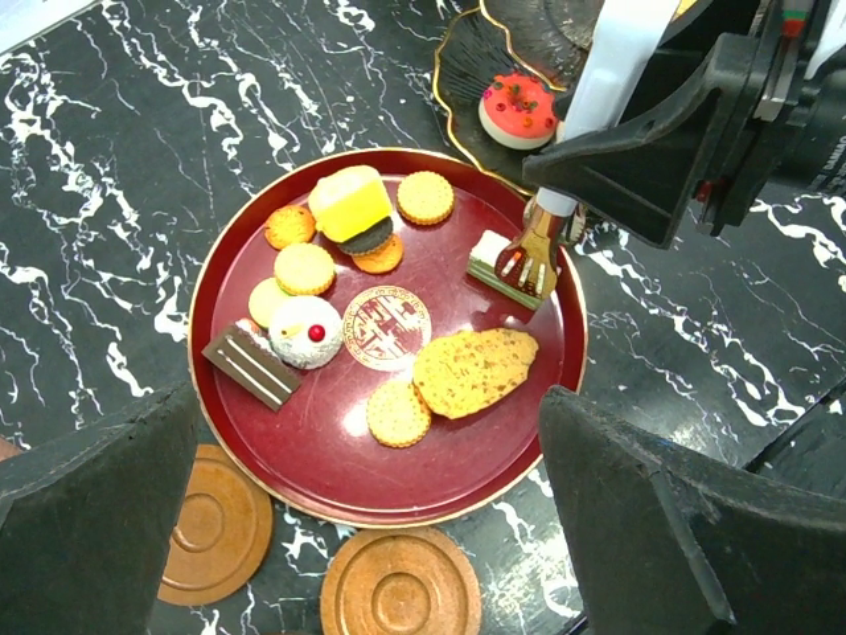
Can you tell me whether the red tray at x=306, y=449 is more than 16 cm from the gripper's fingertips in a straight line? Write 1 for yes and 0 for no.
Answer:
1
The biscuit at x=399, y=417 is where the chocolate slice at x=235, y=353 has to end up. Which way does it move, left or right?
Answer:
Right.
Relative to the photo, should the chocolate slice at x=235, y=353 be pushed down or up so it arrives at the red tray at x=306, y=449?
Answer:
Down.
